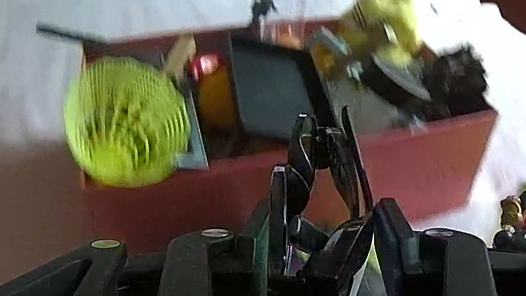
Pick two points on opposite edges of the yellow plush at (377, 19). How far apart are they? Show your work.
True size: about 6.1 cm
Endpoints: (348, 10), (418, 33)
Size in pixels = sqrt((418 - 348)^2 + (33 - 10)^2) = 74 px
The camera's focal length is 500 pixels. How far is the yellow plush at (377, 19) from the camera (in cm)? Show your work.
Depth = focal length * true size / size in pixels = 500 * 6.1 / 74 = 41.2 cm
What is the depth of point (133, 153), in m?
0.241
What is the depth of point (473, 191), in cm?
40.4
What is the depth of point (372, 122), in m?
0.317
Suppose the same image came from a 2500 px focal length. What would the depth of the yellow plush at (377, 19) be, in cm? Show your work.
Depth = focal length * true size / size in pixels = 2500 * 6.1 / 74 = 206.1 cm
